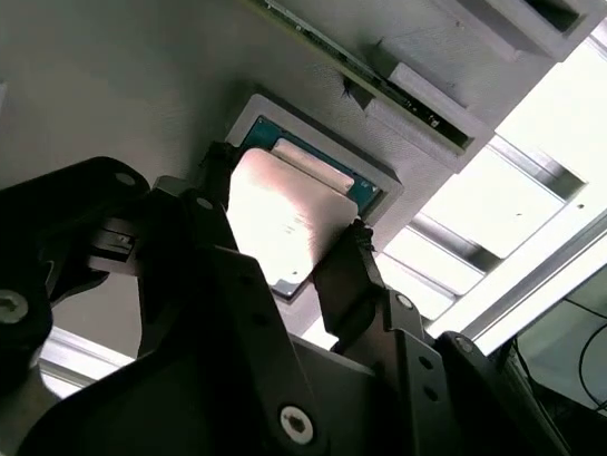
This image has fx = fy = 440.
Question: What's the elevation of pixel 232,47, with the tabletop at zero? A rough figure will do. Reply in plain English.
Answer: Measured up from the tabletop, pixel 232,47 is at 0 inches.

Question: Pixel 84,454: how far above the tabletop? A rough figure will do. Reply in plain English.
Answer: Measured up from the tabletop, pixel 84,454 is at 4 inches.

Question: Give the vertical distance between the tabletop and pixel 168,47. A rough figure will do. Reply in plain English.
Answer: Pixel 168,47 is 0 inches above the tabletop.

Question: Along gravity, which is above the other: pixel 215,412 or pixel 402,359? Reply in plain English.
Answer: The one that's higher is pixel 215,412.

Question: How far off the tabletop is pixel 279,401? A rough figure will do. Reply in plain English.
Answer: Relative to the tabletop, the height of pixel 279,401 is 4 inches.

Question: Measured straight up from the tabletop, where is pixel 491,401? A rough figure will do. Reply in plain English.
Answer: Pixel 491,401 is 3 inches above the tabletop.

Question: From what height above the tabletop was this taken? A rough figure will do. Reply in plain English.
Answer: The camera is 6 inches above the tabletop.

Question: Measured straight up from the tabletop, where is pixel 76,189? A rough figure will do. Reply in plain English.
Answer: Pixel 76,189 is 2 inches above the tabletop.

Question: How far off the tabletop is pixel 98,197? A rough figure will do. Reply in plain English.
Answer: Pixel 98,197 is 2 inches above the tabletop.

